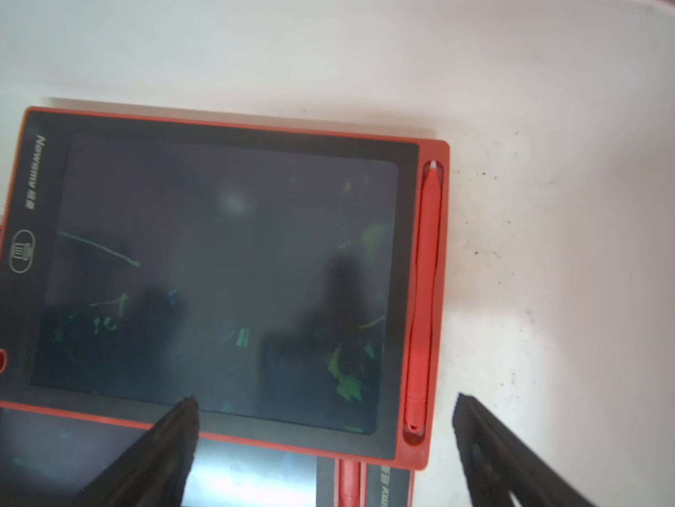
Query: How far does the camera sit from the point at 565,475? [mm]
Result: 153mm or so.
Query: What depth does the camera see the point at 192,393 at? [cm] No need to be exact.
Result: That's 13cm.
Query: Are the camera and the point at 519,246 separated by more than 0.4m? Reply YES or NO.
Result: NO
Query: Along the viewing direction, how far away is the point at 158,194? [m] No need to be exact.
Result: Roughly 0.15m from the viewpoint.
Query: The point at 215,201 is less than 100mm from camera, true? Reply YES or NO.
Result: NO
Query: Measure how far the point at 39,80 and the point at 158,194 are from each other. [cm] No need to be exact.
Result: Roughly 11cm in a straight line.
